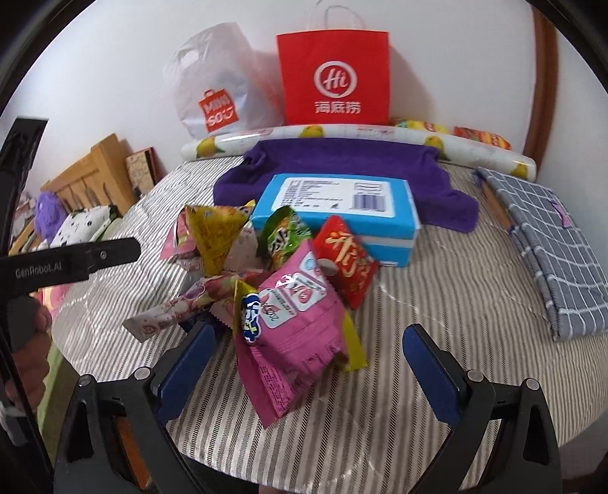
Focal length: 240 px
Query: What distance is the point at [472, 342] from the camera at? I need it in centimeters.
Result: 16 centimeters.
Query: the depth at the point at [479, 316]? I need it in centimeters.
Result: 17 centimeters.
Query: Compute the depth of the point at [220, 283] in camera coordinates. I need it in centimeters.
Result: 18 centimeters.
Query: Estimate the distance between the camera and the point at [239, 117]. I need it in centimeters.
Result: 46 centimeters.
